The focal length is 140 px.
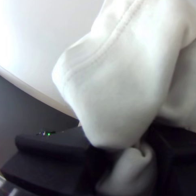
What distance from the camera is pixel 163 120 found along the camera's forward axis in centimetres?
7.5

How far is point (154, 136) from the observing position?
0.221ft

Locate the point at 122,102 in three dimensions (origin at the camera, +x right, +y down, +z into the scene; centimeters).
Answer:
(1.1, 0.2, 6.4)

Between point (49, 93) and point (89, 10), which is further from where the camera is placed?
point (49, 93)

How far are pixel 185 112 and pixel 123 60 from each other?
1.93 inches

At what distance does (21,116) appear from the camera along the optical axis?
146.0cm

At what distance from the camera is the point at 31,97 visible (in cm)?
156.6

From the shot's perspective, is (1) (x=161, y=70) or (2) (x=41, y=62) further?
(2) (x=41, y=62)

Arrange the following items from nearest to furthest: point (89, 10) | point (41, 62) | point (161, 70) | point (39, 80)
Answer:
point (161, 70), point (89, 10), point (41, 62), point (39, 80)

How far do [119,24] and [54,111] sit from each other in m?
1.675

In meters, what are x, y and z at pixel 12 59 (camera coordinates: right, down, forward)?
(-0.646, -0.248, 0.845)

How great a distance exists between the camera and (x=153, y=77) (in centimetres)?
6.2

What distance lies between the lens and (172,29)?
0.053 meters

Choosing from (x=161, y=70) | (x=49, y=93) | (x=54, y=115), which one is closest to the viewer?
(x=161, y=70)

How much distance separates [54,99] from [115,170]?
1.303 metres

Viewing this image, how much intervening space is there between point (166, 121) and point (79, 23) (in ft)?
1.358

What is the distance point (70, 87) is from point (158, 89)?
43 millimetres

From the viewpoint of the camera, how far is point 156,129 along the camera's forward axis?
0.229 feet

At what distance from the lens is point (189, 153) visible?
0.034 meters

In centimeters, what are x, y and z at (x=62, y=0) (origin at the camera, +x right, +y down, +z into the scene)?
(-12.1, -27.3, 32.2)

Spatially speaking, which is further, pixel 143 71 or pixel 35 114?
pixel 35 114

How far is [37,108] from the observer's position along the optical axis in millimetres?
1563

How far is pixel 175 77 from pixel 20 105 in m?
1.741
